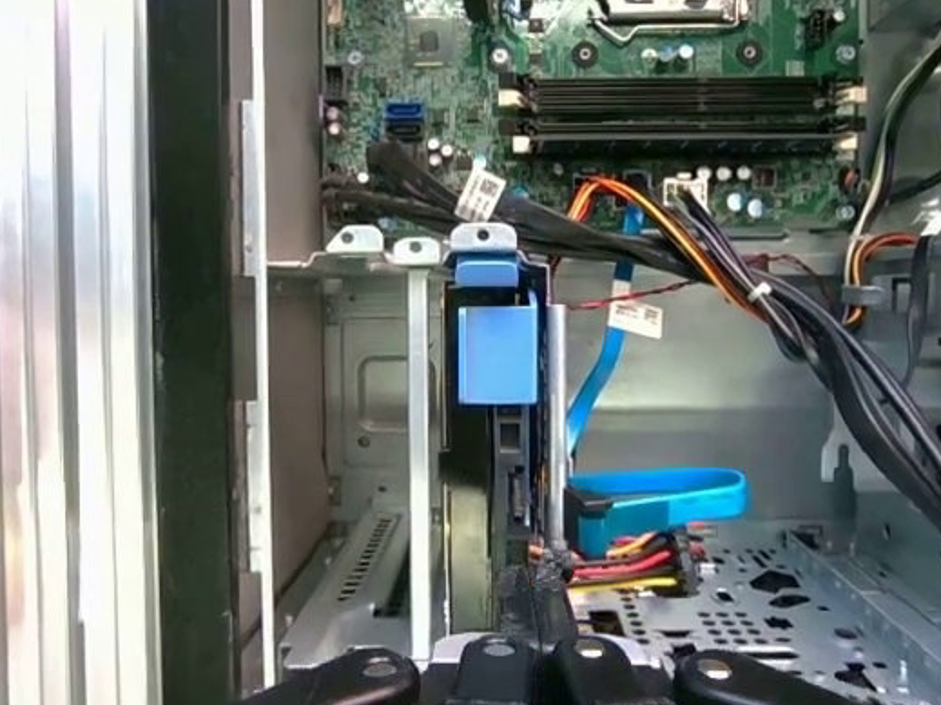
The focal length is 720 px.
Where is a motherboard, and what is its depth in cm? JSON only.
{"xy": [541, 28], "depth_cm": 32.2}
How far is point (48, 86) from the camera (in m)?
0.35
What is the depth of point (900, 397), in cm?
24.3
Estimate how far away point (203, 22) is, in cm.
17.2
